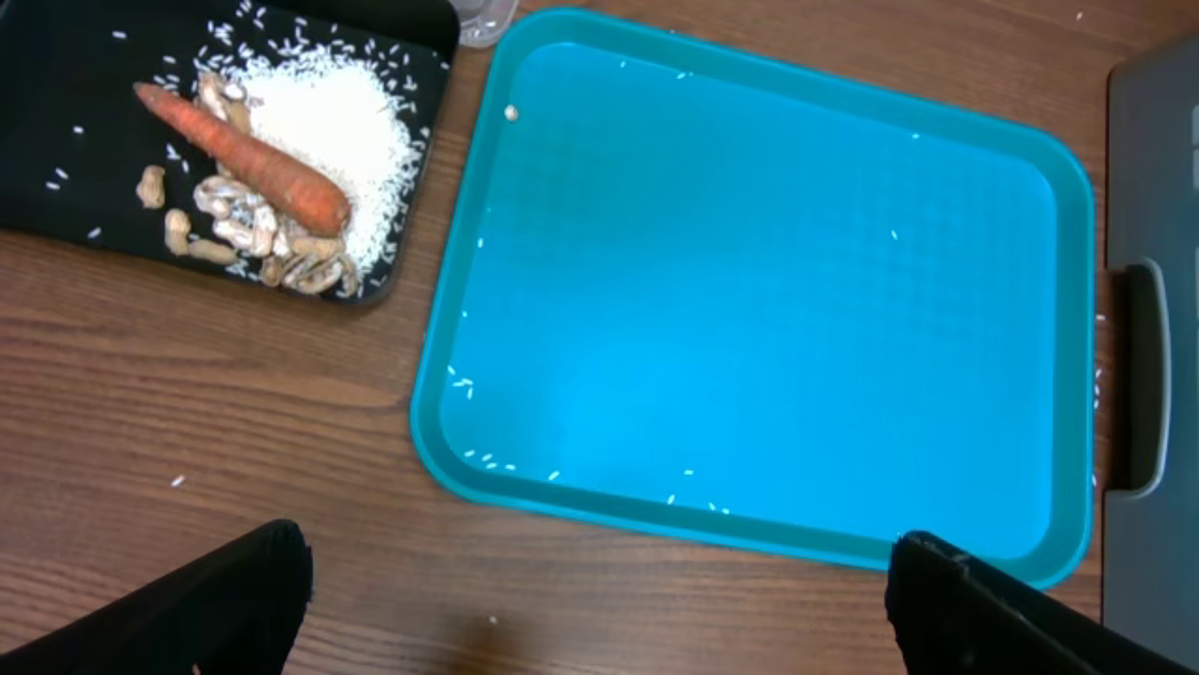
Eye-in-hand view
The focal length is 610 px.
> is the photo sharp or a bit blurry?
a bit blurry
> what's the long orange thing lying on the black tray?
it's a carrot.
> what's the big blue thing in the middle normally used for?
holding or carrying things
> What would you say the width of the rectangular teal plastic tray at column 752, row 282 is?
41.5 centimetres
